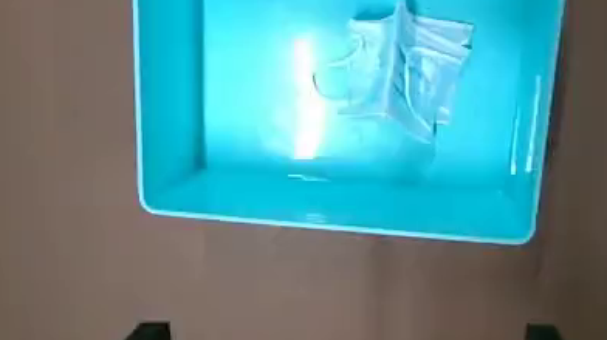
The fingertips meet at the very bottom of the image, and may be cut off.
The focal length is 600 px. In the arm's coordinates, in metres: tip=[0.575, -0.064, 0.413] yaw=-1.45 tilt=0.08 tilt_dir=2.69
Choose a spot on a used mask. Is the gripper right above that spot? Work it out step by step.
Used mask: pixel (397, 70)
Spot straight below the gripper: (401, 110)
Error right in the image ≈ -0.003 m
Error up in the image ≈ 0.038 m
Image right, in the arm's axes = (cos(yaw), sin(yaw)) = (cos(-1.45), sin(-1.45)) = (0.121, -0.993)
Image up, in the arm's axes = (-sin(yaw), cos(yaw)) = (0.993, 0.121)
Move = error right * image right + error up * image up = -0.003 * (0.121, -0.993) + 0.038 * (0.993, 0.121) = (0.037, 0.008) m
Target = tip + move = (0.575, -0.064) + (0.037, 0.008) = (0.612, -0.056) m
Distance to move = sqrt(0.037^2 + 0.008^2) = 0.038 m
Lined up (within 0.02 m)? 0.038 >= 0.02, so no
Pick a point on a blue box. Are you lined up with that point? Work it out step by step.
Blue box: pixel (349, 223)
Spot straight below the gripper: (401, 110)
Error right in the image ≈ -0.039 m
Error up in the image ≈ -0.081 m
Image right, in the arm's axes = (cos(yaw), sin(yaw)) = (cos(-1.45), sin(-1.45)) = (0.121, -0.993)
Image up, in the arm's axes = (-sin(yaw), cos(yaw)) = (0.993, 0.121)
Move = error right * image right + error up * image up = -0.039 * (0.121, -0.993) + (-0.081) * (0.993, 0.121) = (-0.085, 0.029) m
Target = tip + move = (0.575, -0.064) + (-0.085, 0.029) = (0.490, -0.035) m
Distance to move = sqrt((-0.085)^2 + 0.029^2) = 0.090 m
Lined up (within 0.02 m)? 0.090 >= 0.02, so no
